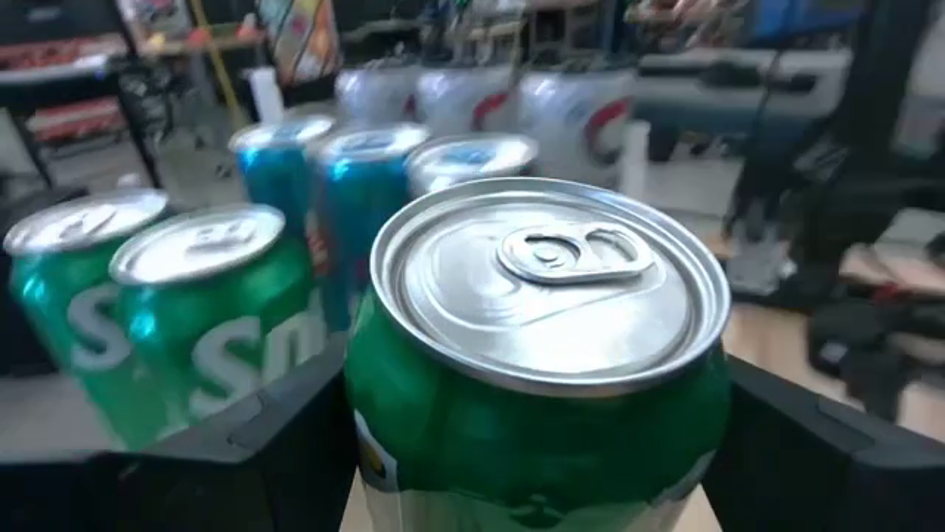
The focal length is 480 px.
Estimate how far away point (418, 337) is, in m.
0.052
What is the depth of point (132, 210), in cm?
20.5
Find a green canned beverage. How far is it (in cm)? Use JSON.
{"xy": [211, 272], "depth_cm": 15.7}
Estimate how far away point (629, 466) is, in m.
0.055
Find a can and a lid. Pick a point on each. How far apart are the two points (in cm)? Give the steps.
Can: at (458, 160), depth ≈ 19.1 cm
Lid: at (555, 288), depth ≈ 5.9 cm
Difference in the image plane ≈ 4.9 cm
Depth difference = 19.1 − 5.9 = 13.2 cm
Straight-line distance = √(difference in the image plane² + depth difference²) = √(4.9² + 13.2²) = 14.1 cm
